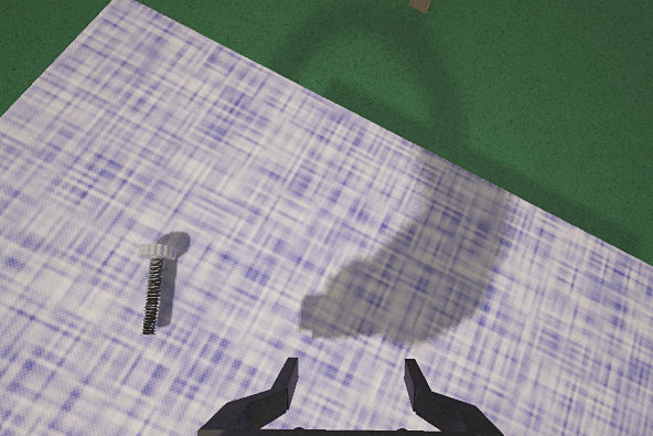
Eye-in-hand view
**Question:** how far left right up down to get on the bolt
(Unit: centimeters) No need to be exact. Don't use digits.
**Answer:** left twelve centimetres, up four centimetres

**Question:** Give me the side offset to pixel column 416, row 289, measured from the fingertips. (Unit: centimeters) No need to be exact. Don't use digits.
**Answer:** right five centimetres

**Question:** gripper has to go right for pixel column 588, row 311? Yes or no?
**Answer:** yes

